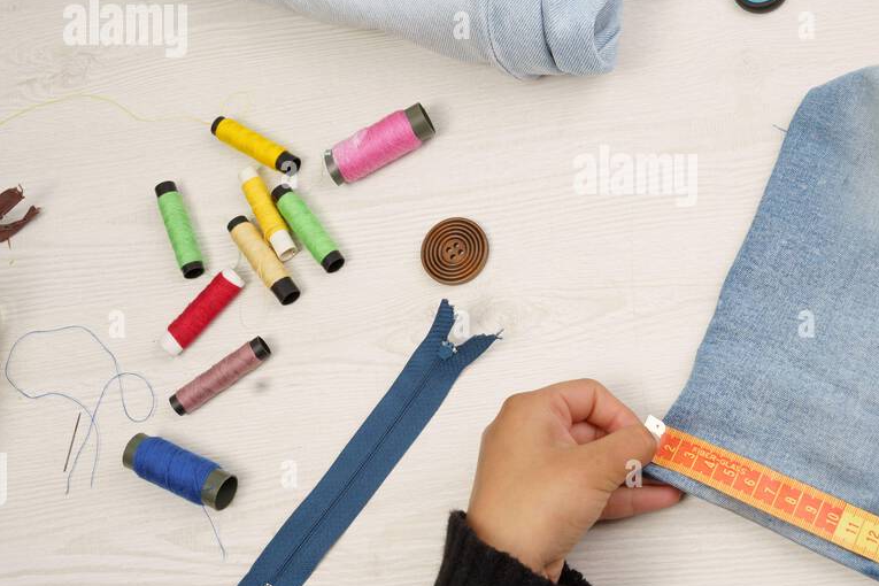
[INFO] the orange measuring tape @ x=795, y=504 depth value (inches): 22.6
[INFO] the surface at x=149, y=337 depth value (inches): 25.3
[INFO] the pink thread spool @ x=379, y=144 depth value (inches): 25.1
[INFO] the surface at x=140, y=248 depth value (inches): 25.9
[INFO] the surface at x=228, y=112 depth value (inches): 26.4
[INFO] the surface at x=738, y=207 depth value (inches): 24.5
